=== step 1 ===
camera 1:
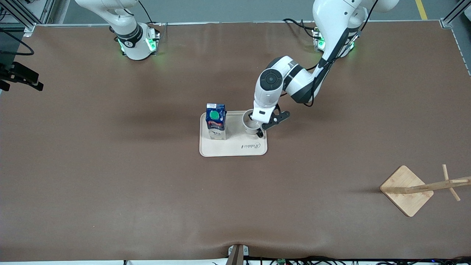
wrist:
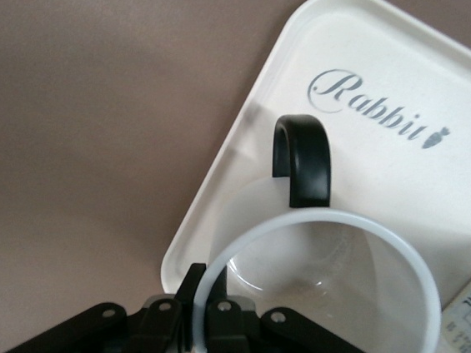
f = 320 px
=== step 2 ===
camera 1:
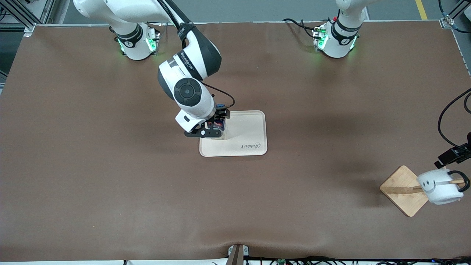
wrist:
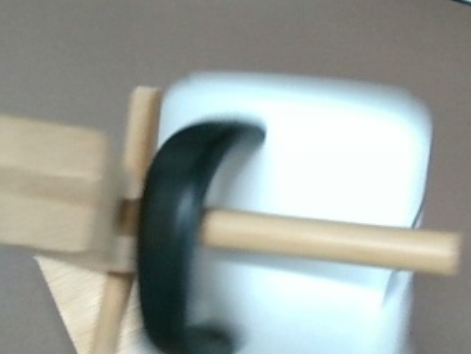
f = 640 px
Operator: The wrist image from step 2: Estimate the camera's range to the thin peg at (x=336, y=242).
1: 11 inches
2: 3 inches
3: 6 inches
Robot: 3
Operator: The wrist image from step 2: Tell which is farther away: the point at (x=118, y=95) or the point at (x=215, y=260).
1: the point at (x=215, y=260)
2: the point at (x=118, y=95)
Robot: 2
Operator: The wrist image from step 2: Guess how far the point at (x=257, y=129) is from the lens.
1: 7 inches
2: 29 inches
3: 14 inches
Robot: 1
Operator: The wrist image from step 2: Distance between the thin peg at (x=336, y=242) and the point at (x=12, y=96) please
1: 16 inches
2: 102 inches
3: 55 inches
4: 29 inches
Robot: 1
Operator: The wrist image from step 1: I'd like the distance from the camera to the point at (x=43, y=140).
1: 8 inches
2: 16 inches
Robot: 1
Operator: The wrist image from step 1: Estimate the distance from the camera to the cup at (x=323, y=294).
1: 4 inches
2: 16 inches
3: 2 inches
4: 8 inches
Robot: 4
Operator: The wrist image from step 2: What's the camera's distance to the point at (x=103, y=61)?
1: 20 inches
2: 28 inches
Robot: 1
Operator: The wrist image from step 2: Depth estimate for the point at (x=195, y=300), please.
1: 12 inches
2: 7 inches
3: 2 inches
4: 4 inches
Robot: 2
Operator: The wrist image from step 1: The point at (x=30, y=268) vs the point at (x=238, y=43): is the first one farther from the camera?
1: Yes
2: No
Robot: 1
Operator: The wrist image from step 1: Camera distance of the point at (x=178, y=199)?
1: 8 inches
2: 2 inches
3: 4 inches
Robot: 1
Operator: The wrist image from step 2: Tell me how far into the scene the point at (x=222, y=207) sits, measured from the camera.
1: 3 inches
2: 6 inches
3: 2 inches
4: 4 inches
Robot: 2
